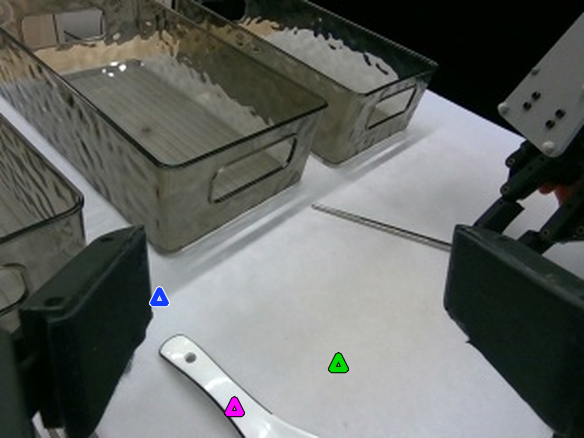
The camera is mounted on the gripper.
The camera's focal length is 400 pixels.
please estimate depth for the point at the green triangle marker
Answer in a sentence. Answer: In this image, the depth of the point at the green triangle marker is roughly 23.7 cm.
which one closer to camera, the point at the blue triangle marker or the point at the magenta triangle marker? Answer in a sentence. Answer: Of the point at the blue triangle marker and the point at the magenta triangle marker, nearest the camera position is the point at the magenta triangle marker.
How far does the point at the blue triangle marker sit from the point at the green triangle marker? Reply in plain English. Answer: Straight-line distance, the point at the green triangle marker to the point at the blue triangle marker: 11.5 cm.
